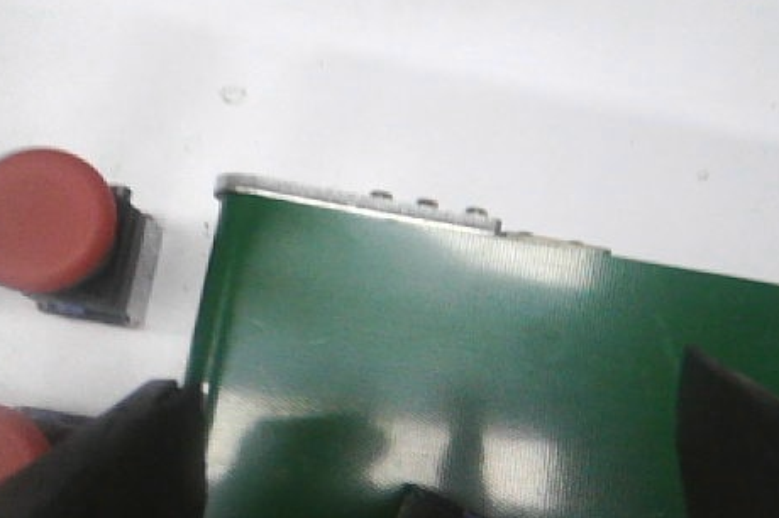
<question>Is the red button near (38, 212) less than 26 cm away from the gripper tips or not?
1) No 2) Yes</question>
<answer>2)</answer>
